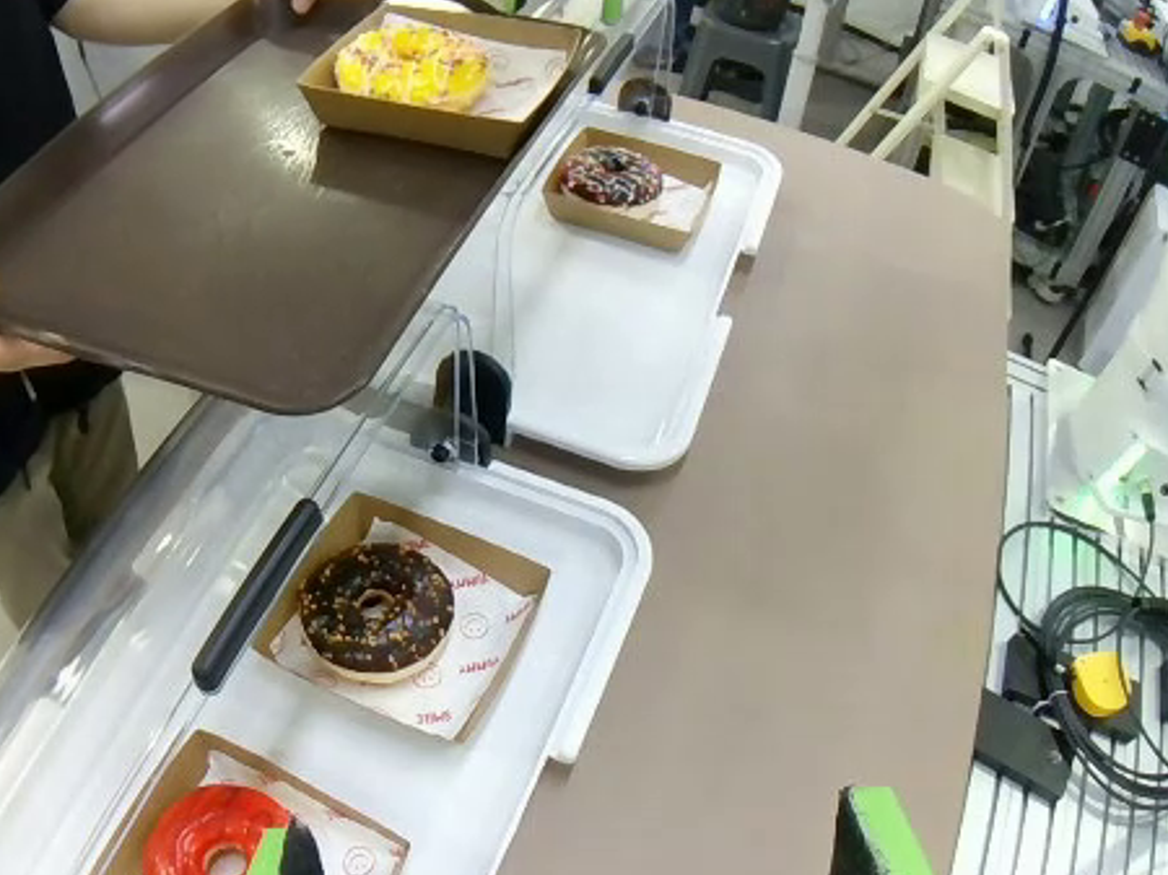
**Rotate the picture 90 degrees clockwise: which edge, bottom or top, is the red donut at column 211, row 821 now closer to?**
Top

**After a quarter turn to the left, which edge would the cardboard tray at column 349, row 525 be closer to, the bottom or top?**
Bottom

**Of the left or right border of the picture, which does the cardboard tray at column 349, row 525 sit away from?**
Right

